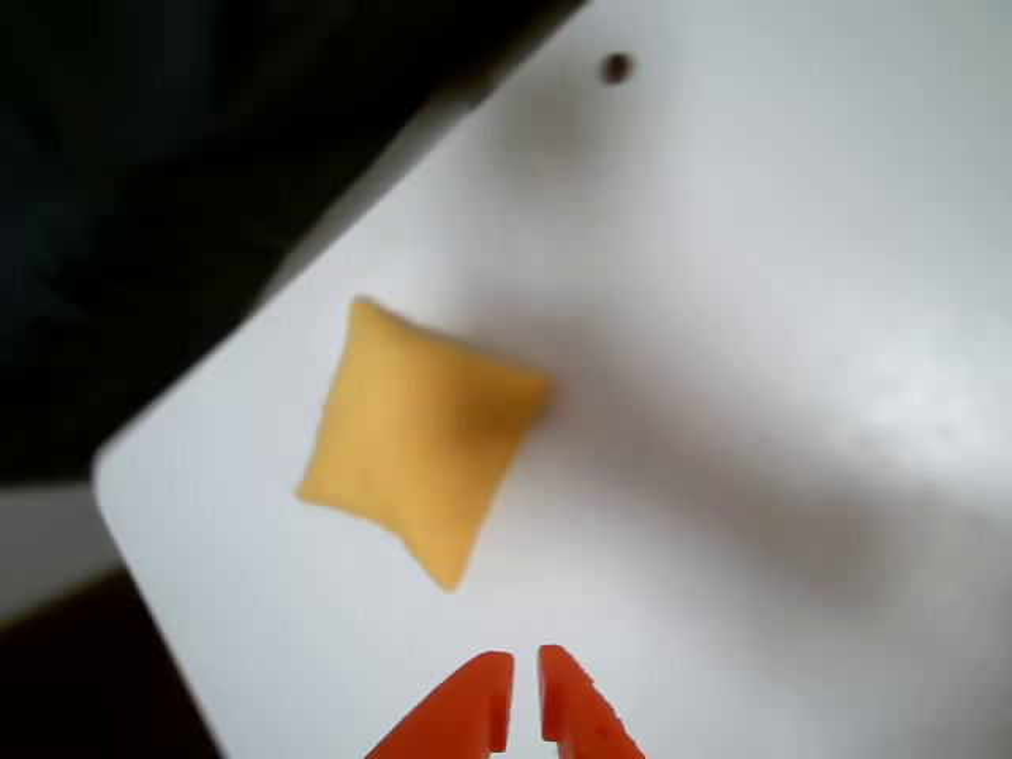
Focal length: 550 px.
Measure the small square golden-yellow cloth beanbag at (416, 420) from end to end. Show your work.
Actual size ~ 8.1 cm
Edges: (369, 518), (455, 341)
Size in the image = sqrt((455 - 369)**2 + (518 - 341)**2) = 197 px
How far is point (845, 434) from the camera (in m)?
0.162
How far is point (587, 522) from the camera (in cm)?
19.6
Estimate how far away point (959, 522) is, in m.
0.154
